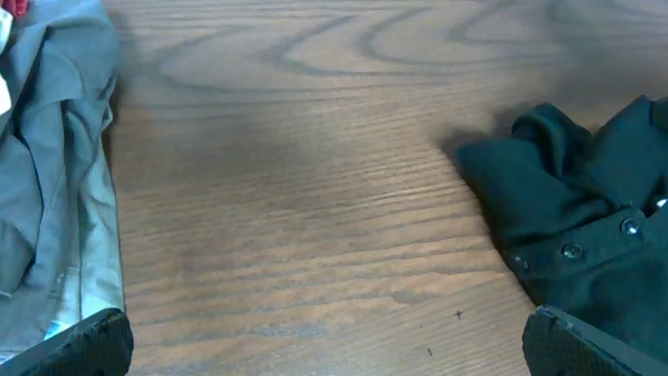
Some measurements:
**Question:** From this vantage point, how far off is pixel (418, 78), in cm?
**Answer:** about 41 centimeters

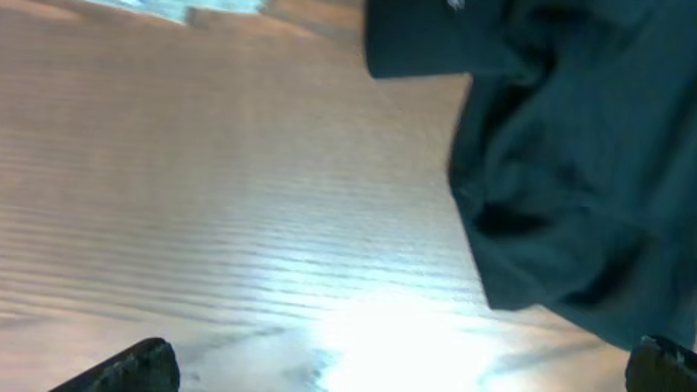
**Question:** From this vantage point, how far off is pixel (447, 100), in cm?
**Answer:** about 29 centimeters

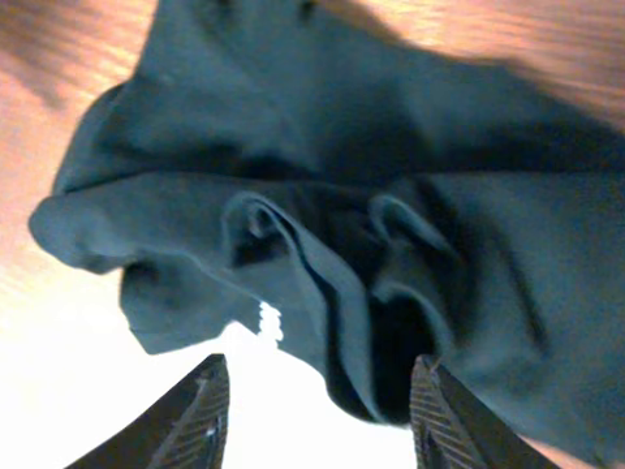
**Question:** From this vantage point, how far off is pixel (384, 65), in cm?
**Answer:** about 22 centimeters

